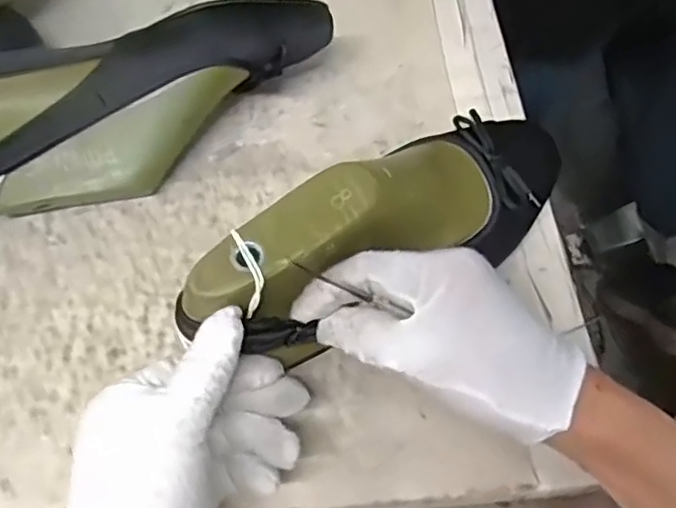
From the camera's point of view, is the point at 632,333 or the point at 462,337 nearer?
the point at 462,337

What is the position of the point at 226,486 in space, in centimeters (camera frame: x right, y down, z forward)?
(-5.5, 11.5, 31.8)

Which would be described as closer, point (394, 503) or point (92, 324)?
point (394, 503)

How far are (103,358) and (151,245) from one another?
77mm

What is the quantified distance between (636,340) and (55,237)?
111.5cm

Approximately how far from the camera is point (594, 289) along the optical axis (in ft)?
4.194

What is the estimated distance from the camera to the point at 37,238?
40.8 cm

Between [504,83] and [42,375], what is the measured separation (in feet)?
1.188

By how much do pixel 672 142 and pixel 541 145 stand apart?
552 millimetres

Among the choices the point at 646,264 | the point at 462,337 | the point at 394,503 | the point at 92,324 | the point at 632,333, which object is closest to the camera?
the point at 462,337

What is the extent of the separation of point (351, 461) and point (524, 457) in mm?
91

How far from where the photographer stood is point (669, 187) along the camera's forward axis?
2.865ft

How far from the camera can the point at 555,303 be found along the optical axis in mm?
382

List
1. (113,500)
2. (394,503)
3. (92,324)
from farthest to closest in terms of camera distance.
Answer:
(92,324), (394,503), (113,500)

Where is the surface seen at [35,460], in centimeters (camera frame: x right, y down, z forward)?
(-15.9, 10.8, 34.2)

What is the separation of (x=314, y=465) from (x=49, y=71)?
0.281 meters

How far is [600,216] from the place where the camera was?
129.6cm

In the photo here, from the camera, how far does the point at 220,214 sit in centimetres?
41.6

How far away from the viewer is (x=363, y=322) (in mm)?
298

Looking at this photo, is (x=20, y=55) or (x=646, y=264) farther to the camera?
(x=646, y=264)

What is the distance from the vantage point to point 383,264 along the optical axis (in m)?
0.289

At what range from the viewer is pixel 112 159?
0.392 metres

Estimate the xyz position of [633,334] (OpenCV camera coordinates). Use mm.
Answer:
(570, 155, 1219)
